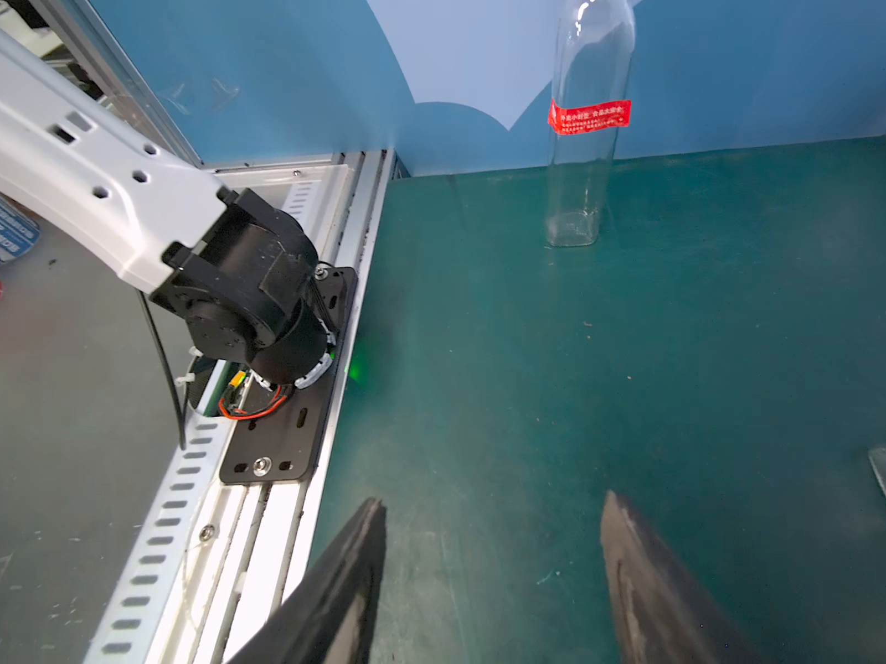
To bring the fingertips to the red label, the gripper must move 8.0 cm right, 8.3 cm up and 27.2 cm forward.
